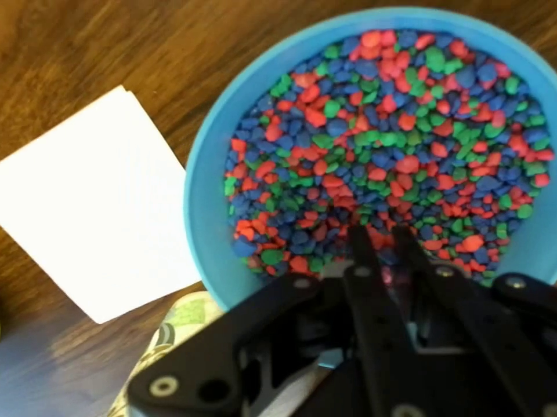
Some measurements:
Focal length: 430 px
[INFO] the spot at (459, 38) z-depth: 15 centimetres
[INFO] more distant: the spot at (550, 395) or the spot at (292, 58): The spot at (292, 58)
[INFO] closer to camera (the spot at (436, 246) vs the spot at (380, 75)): The spot at (380, 75)
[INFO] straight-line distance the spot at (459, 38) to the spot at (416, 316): 10 centimetres
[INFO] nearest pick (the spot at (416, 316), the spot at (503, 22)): The spot at (416, 316)
